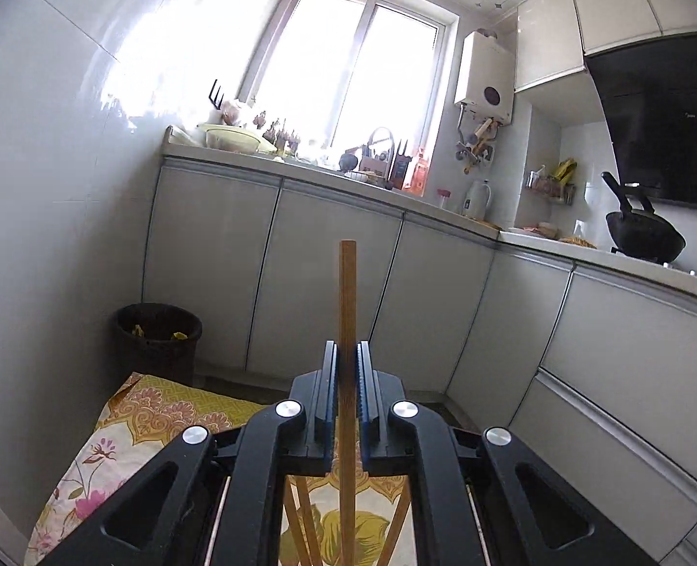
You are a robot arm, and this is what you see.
Tell me how far it is between point (386, 277) and the black waste bin at (156, 343). Use millimeters.
716
Please report the distance between the lens and the single long pale-wood chopstick at (347, 299). Use millimeters.
122
Kindly provide the distance between the single long pale-wood chopstick at (347, 299) and point (490, 337). Use millimeters.
1025
Camera-to-black waste bin at (156, 343) range in millimeters?
585
What is the depth value of point (593, 208) in millimeters?
1064
is point (199, 60) closer than 310 mm to the camera
Write 1 for yes and 0 for no.
0
